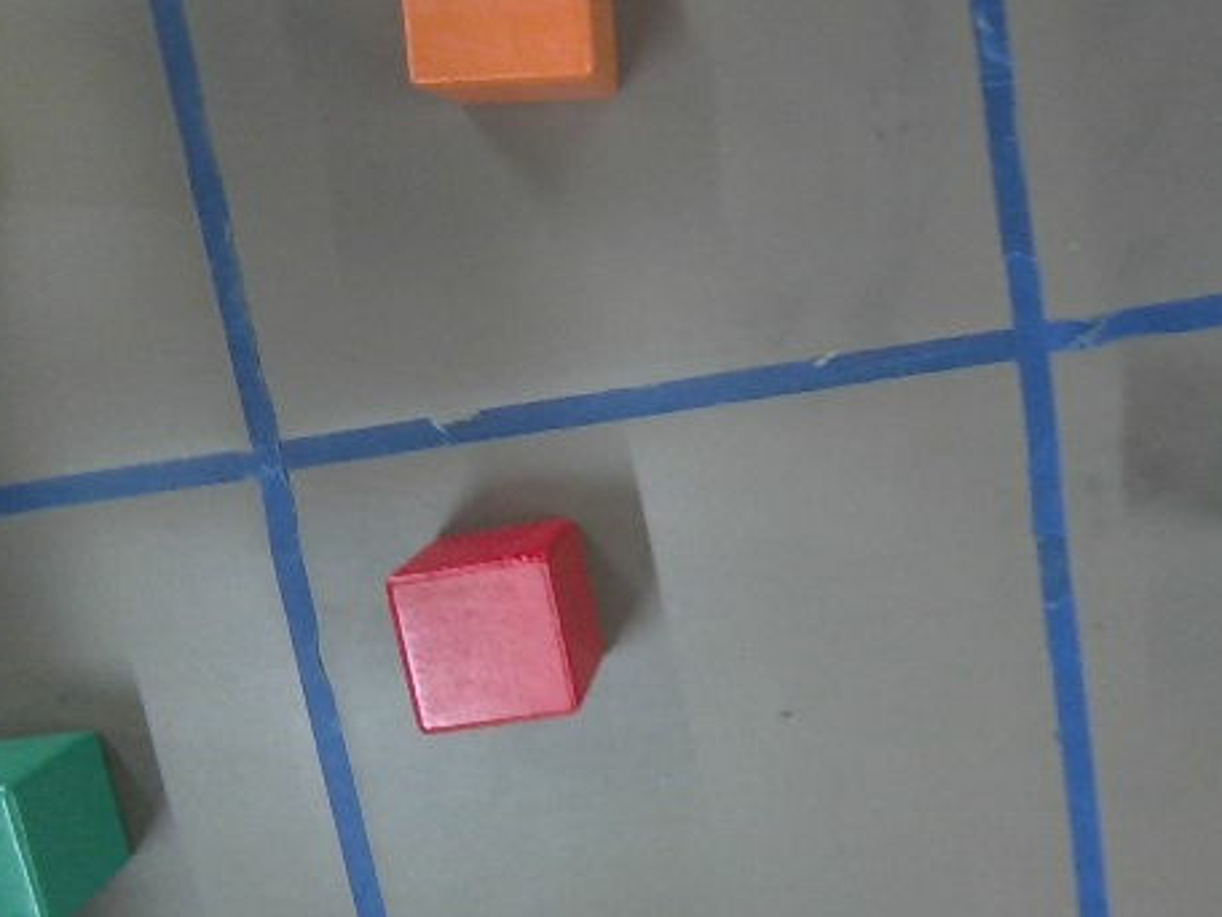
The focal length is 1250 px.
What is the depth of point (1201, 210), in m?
0.38
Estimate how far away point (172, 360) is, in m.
0.40
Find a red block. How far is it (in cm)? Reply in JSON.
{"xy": [497, 618], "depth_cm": 35.9}
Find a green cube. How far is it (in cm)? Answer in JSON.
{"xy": [1, 835], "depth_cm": 37.6}
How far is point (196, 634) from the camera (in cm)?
41.5
